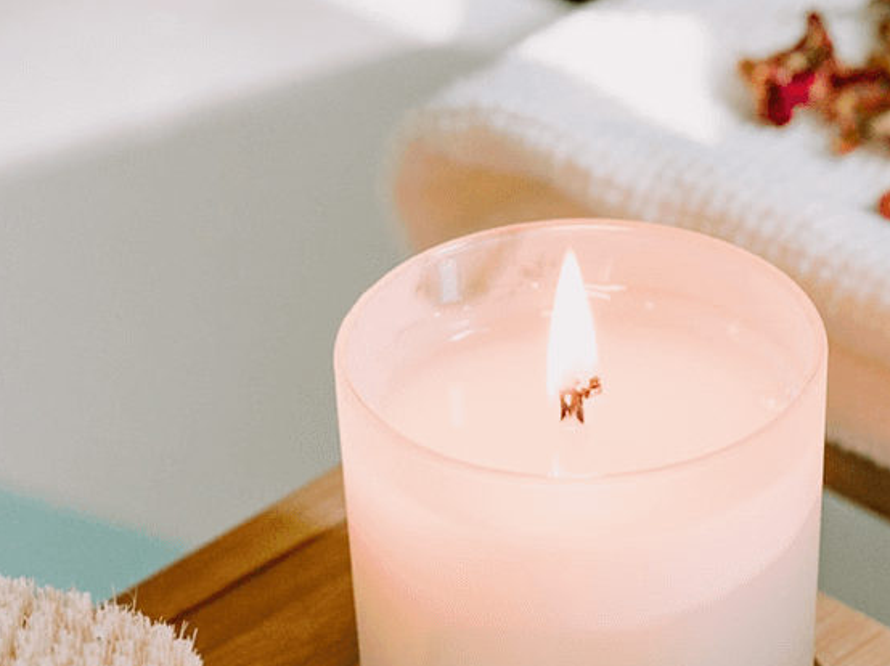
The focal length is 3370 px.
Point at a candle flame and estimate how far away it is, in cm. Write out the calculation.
Location: (571, 337)
Opposite edges: (571, 252), (580, 419)
Size in pixels = sqrt((580 - 571)^2 + (419 - 252)^2) = 167 px
Real size ≈ 2.9 cm
Depth = focal length * real size / size in pixels = 3370 * 2.9 / 167 = 58.5 cm
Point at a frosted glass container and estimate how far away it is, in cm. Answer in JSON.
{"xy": [580, 543], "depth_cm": 56.5}
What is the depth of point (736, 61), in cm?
76.7
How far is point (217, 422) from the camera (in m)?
0.868
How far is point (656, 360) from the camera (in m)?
0.616
